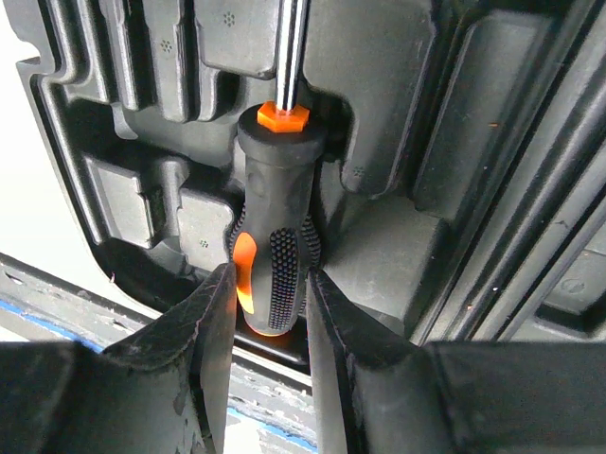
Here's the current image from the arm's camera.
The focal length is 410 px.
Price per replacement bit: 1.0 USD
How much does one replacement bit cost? 1.0 USD
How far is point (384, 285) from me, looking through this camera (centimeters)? 14.9
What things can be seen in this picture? A screwdriver, a molded case, gripper fingers
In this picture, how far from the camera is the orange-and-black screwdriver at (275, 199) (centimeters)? 11.5
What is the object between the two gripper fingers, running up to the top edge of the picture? It is a screwdriver.
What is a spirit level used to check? A spirit level is used to check whether a surface is perfectly horizontal or vertical.
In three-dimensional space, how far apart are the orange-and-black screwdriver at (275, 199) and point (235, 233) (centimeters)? 2.4
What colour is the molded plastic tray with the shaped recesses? The molded tray is dark grey or black.
